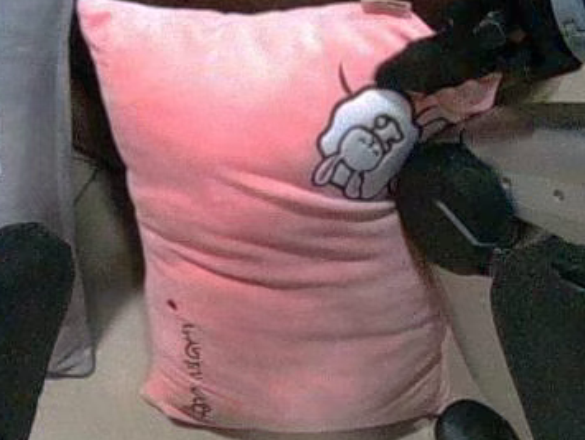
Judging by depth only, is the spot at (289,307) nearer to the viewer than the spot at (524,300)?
No

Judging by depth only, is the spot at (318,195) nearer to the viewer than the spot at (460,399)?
Yes

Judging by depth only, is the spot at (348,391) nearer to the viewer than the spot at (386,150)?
No

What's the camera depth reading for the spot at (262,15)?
Approx. 443 mm

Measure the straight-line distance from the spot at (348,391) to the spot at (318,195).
Approx. 199 mm

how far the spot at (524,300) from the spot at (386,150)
Approx. 363 mm

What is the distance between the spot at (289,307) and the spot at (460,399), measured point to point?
Approx. 268 mm

